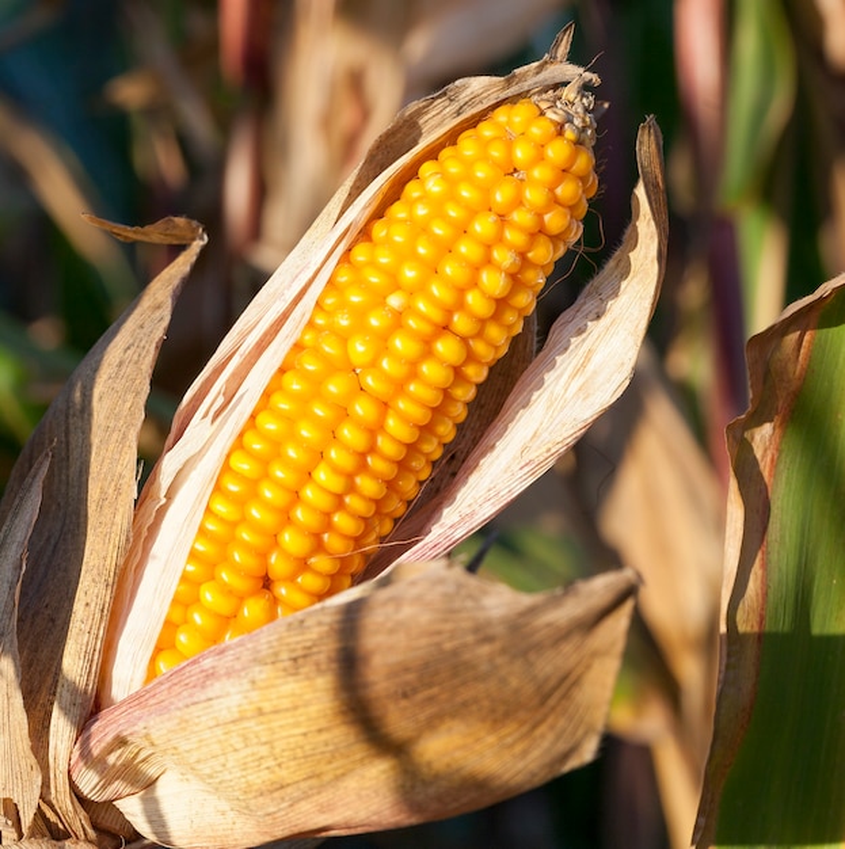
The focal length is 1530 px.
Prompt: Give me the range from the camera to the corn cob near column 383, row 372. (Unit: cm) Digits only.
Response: 37.7

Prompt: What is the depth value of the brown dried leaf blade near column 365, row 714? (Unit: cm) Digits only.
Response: 33.3

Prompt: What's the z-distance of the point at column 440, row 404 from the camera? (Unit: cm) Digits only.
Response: 38.6

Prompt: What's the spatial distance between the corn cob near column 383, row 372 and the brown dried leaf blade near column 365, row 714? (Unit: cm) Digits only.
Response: 8.8

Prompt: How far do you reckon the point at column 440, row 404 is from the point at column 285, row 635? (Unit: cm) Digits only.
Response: 7.9

